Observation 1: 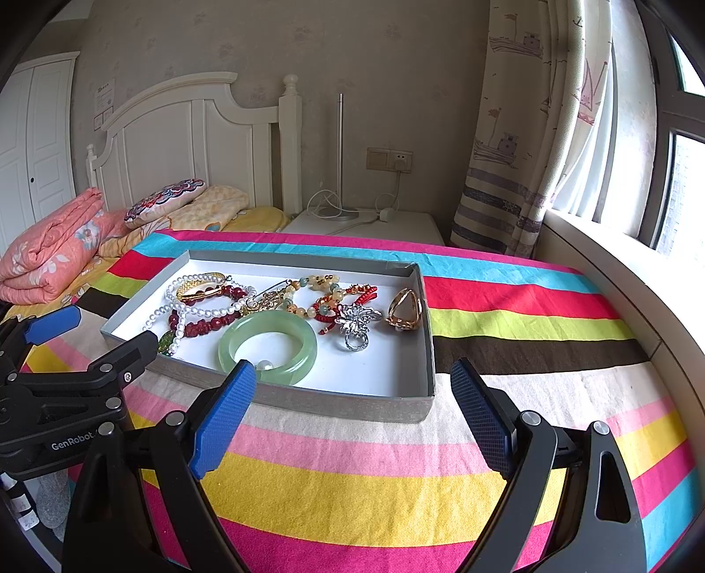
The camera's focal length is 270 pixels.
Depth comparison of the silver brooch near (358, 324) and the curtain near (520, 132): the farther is the curtain.
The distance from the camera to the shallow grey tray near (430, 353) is 17.7 centimetres.
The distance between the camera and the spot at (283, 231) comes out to 83.2 centimetres.
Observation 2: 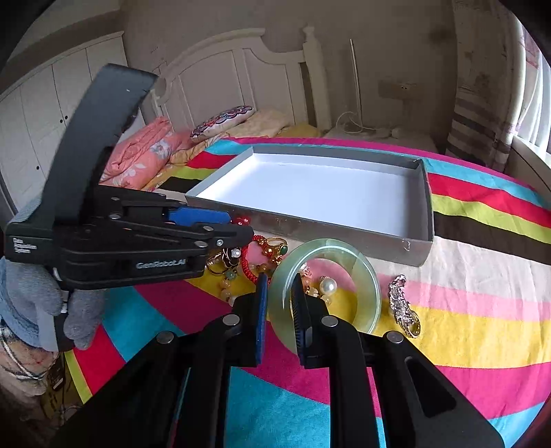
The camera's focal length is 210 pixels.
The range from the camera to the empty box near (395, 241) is 15.0 centimetres.
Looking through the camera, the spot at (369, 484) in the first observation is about 12.7 centimetres away.
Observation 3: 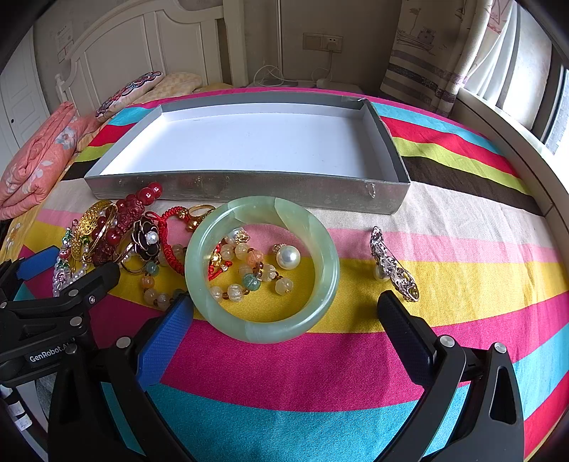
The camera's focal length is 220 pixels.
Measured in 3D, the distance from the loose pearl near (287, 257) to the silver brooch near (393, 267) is 6.0 centimetres.
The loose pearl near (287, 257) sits 12.0 centimetres from the camera.
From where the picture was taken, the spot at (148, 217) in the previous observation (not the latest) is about 15.2 centimetres away.
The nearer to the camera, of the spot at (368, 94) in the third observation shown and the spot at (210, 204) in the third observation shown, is the spot at (210, 204) in the third observation shown.
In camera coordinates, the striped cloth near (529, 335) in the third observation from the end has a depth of 23.5 centimetres.
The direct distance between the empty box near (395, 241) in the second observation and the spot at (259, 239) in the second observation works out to 13.0 centimetres.
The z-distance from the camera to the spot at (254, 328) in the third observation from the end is 22.2 centimetres.
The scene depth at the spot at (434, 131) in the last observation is 25.4 centimetres.
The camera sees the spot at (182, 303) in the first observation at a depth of 23.6 centimetres.
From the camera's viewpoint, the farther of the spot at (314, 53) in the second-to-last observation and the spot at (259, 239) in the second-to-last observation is the spot at (314, 53) in the second-to-last observation.
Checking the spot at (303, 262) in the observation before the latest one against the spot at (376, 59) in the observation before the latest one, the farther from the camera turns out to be the spot at (376, 59) in the observation before the latest one.
